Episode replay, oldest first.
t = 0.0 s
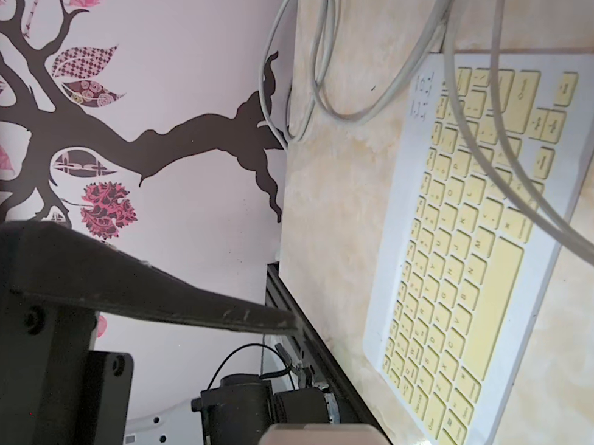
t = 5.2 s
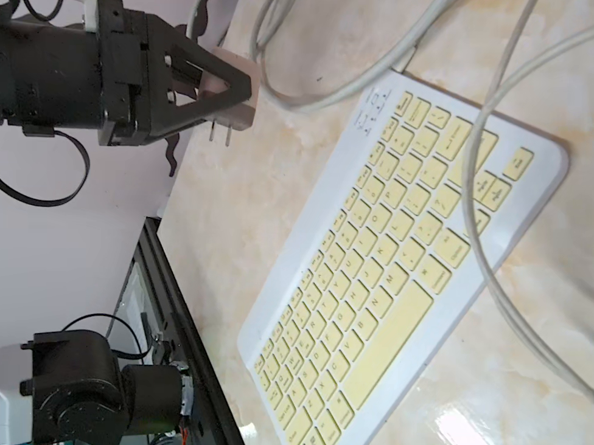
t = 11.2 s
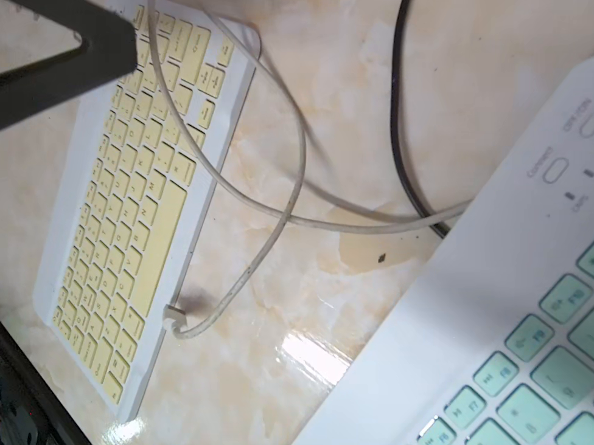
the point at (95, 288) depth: 11.5 inches
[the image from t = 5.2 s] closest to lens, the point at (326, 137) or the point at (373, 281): the point at (373, 281)
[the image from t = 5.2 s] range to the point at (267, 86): 16.7 inches
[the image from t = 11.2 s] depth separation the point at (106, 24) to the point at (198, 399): 3.8 inches
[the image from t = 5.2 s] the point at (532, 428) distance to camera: 7.0 inches
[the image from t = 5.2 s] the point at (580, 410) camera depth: 6.6 inches
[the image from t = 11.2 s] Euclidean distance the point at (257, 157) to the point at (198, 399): 5.4 inches
